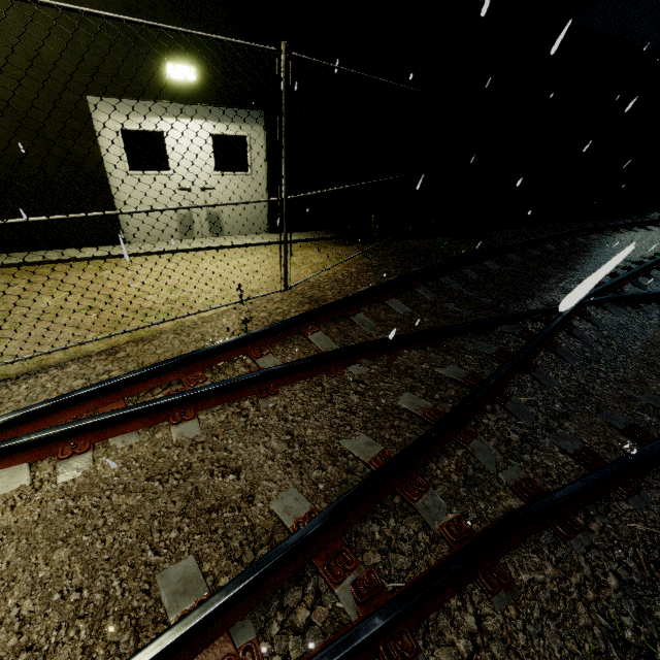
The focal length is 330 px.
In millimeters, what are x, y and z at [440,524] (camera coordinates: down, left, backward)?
(1332, -760, -2262)

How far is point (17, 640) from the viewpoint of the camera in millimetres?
1660

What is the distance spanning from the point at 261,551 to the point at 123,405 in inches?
69.8

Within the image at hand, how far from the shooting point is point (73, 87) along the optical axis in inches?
208

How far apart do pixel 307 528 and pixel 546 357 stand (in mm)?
3520

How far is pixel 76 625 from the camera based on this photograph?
67.9 inches

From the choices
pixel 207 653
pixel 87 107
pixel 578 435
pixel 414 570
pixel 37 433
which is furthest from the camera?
pixel 87 107

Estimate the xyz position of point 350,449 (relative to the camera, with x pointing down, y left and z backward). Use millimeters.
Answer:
(983, -166, -2723)

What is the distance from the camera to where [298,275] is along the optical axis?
6.19 m

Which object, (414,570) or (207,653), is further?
(414,570)

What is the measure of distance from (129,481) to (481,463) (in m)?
2.71

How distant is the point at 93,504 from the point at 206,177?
6.38m

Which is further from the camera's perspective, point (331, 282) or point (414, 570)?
point (331, 282)

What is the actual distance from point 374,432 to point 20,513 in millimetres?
2560

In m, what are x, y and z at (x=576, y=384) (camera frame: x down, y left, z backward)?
(0.61, -2.77, -3.70)

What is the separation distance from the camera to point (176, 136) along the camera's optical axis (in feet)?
20.5

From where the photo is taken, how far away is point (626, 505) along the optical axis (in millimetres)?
2496

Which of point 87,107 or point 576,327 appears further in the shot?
point 87,107

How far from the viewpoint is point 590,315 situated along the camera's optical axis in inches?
193

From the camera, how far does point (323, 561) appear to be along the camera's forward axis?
1.99 metres

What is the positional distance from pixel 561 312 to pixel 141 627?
5.33 m

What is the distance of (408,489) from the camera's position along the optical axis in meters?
2.39

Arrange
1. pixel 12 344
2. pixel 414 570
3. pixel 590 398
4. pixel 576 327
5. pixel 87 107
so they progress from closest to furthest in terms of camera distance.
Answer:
pixel 414 570
pixel 590 398
pixel 12 344
pixel 576 327
pixel 87 107
